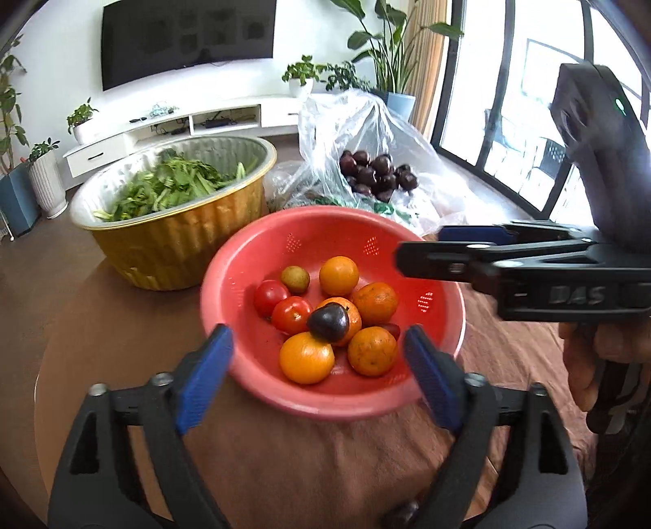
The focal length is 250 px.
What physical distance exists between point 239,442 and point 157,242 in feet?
0.538

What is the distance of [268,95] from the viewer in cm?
165.0

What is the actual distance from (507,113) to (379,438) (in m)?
2.577

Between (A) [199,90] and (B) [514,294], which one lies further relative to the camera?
(A) [199,90]

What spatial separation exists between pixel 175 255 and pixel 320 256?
0.462ft

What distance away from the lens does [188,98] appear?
1.456 meters

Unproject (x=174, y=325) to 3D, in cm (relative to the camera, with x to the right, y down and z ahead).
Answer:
(-13.1, 5.9, 19.8)

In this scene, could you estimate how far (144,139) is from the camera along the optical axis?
4.709 ft

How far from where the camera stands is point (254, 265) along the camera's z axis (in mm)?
217

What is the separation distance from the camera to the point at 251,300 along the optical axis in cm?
20.9

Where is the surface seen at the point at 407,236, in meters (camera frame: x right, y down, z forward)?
(0.084, -0.023, 0.226)

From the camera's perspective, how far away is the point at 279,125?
163.4 cm

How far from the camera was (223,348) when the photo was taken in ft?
0.315

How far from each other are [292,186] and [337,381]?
0.217m

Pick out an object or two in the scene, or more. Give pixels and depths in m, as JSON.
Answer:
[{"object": "red colander bowl", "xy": [309, 236], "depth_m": 0.250}, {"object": "brown cloth", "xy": [326, 456], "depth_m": 0.134}, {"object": "dark plum", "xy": [328, 324], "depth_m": 0.158}, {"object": "small yellow-green fruit", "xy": [295, 279], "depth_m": 0.226}]

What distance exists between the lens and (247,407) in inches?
6.16

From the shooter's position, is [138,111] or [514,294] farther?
[138,111]

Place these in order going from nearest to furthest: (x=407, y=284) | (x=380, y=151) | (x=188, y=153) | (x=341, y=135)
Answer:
(x=407, y=284), (x=341, y=135), (x=188, y=153), (x=380, y=151)
